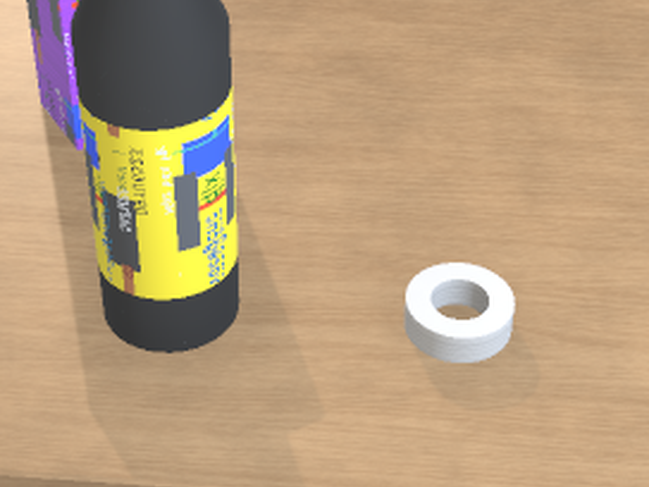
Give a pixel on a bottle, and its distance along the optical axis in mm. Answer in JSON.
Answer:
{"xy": [156, 99], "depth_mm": 676}

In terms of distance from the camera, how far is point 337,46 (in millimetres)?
1011

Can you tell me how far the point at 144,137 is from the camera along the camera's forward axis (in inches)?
27.19

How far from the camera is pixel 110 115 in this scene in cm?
68.7

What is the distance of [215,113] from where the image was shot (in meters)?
0.70

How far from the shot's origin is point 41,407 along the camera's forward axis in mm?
757

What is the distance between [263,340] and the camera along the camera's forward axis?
79.6 centimetres

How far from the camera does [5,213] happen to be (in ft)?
2.86

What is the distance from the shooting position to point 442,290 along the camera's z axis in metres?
0.81

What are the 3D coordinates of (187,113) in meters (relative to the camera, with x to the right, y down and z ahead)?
(-0.065, -0.062, 0.688)
